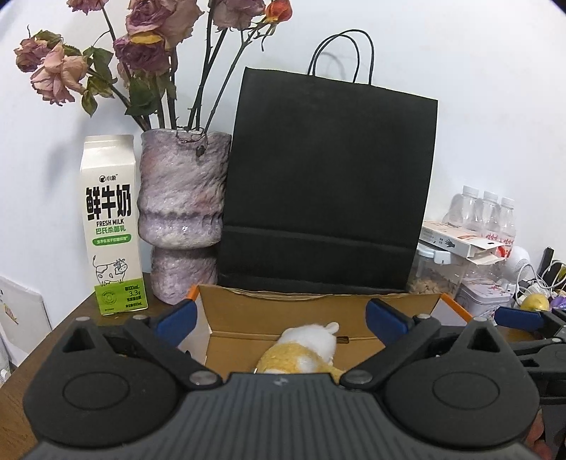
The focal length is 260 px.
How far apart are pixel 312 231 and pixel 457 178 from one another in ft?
1.071

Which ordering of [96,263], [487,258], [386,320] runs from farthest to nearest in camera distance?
[487,258] → [96,263] → [386,320]

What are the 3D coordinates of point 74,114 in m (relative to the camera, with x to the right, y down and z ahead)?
(-0.420, -0.248, 0.369)

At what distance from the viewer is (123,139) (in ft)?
0.923

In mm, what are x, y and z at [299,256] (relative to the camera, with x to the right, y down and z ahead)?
(23, 25, 332)

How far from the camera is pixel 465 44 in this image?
0.328m

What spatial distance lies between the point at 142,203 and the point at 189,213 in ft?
0.216

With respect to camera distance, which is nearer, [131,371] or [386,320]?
[131,371]

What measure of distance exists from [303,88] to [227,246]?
21.7 cm

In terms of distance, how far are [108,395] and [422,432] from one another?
2.72 inches

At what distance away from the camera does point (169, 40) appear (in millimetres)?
188

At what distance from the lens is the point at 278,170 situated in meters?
0.306

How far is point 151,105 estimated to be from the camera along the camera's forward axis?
0.271m

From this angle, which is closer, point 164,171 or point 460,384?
point 460,384

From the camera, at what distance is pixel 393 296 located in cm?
30.9

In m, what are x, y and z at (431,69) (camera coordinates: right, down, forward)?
(0.274, -0.305, 0.354)

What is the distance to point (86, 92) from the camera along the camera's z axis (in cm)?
20.7

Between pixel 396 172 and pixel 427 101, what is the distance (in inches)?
4.19

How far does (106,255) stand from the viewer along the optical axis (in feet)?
0.911

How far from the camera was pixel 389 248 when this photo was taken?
1.068ft

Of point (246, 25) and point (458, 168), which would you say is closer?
point (246, 25)

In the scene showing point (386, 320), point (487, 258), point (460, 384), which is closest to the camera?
point (460, 384)

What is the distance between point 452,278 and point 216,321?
13.87 inches
